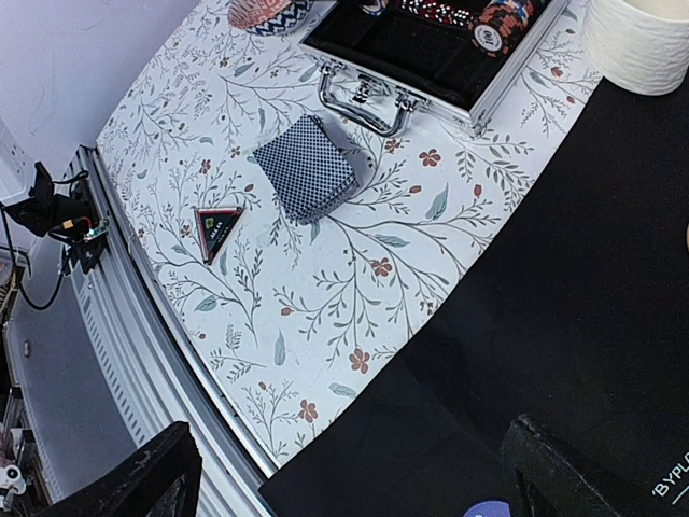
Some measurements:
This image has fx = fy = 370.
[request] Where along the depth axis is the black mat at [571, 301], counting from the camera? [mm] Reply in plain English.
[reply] Looks like 217 mm.
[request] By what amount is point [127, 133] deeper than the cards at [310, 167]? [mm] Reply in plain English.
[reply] That's about 202 mm.
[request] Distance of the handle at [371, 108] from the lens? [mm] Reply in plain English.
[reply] Depth: 313 mm.
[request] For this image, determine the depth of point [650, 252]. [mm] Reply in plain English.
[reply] Looks like 196 mm.
